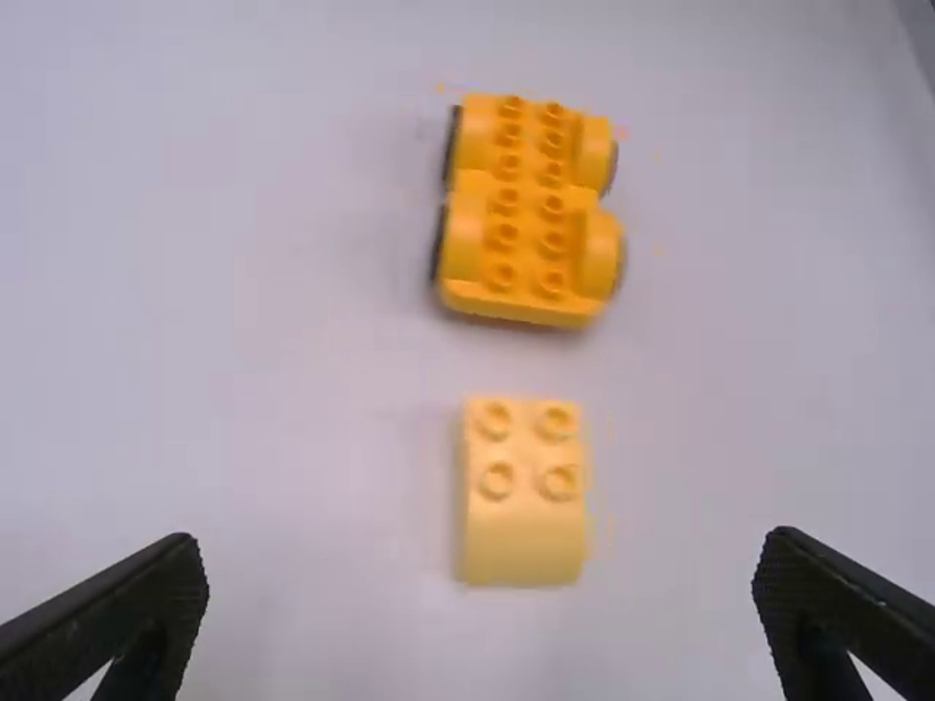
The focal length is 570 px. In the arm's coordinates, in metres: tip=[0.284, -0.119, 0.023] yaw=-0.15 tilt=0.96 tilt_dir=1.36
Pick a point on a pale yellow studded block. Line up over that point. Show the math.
Pale yellow studded block: at (523, 494)
Spot straight below the gripper: (461, 602)
Gap right in the picture ≈ 0.014 m
Gap up in the picture ≈ 0.022 m
Picture right, in the arm's axes = (cos(yaw), sin(yaw)) = (cos(-0.15), sin(-0.15)) = (0.989, -0.149)
Picture up, in the arm's axes = (-sin(yaw), cos(yaw)) = (0.149, 0.989)
Move = gap right * picture right + gap up * picture up = 0.014 * (0.989, -0.149) + 0.022 * (0.149, 0.989) = (0.017, 0.020) m
Goal = tip + move = (0.284, -0.119) + (0.017, 0.020) = (0.301, -0.099) m
Length of the move = sqrt(0.017^2 + 0.020^2) = 0.026 m
Lined up before moving (within 0.02 m)? 0.026 >= 0.02, so no
